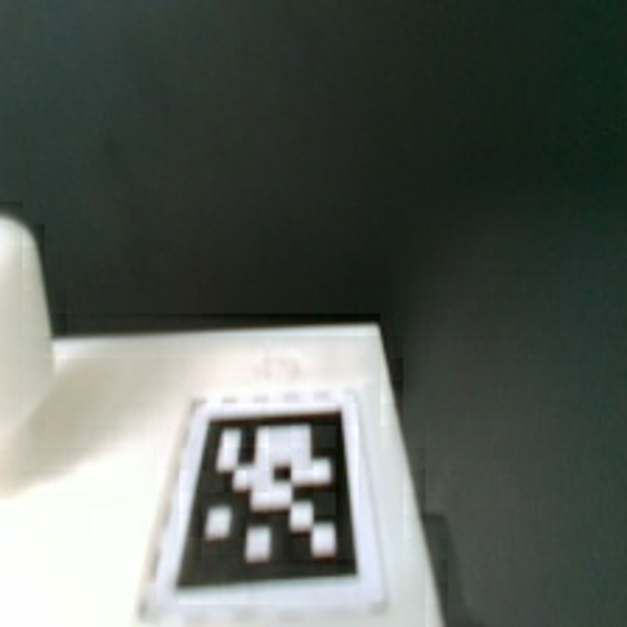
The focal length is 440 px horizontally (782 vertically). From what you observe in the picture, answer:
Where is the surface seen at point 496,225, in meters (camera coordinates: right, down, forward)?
(0.038, -0.010, 0.093)

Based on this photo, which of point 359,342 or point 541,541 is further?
point 541,541

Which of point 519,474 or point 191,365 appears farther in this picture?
point 519,474

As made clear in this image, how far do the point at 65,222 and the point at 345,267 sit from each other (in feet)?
0.195

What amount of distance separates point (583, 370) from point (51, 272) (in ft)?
0.385

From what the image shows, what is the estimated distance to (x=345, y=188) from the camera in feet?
0.302

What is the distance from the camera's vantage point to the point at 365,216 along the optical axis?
9.3 centimetres

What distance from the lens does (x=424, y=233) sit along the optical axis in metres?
0.094

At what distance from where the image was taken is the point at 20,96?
8.9 centimetres

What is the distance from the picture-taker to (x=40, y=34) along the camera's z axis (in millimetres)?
87

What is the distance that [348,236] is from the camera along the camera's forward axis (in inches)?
3.69

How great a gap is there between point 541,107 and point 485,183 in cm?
1.3

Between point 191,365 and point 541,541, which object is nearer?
point 191,365

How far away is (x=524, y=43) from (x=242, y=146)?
0.057 metres

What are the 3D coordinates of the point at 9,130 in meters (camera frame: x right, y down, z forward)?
(-0.063, -0.021, 0.090)

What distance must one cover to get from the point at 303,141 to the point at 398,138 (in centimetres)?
1.9

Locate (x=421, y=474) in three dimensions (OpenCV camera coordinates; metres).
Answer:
(0.024, 0.022, 0.104)

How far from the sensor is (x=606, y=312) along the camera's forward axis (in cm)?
9.6

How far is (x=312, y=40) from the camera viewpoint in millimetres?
87

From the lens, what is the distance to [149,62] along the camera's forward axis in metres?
0.088
